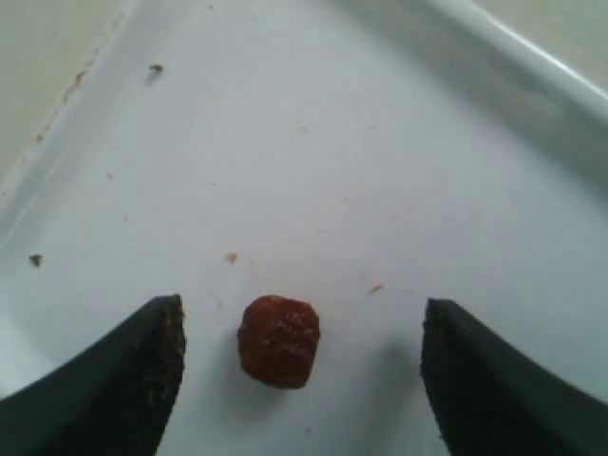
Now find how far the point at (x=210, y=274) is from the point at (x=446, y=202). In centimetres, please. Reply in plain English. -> That's roughly 7.8 cm.
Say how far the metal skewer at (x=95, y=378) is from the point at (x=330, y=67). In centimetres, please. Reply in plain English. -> I don't see the metal skewer anywhere in the frame.
